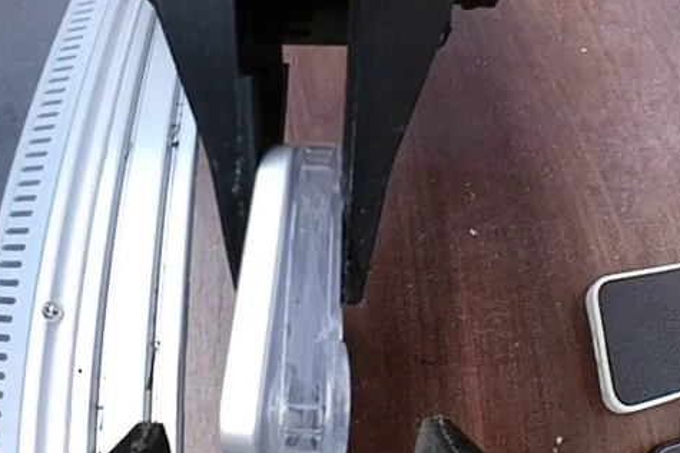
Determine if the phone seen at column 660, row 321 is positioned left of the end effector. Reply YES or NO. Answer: NO.
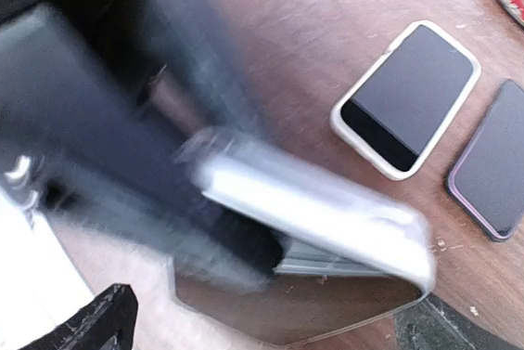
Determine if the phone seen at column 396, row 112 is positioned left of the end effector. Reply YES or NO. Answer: NO.
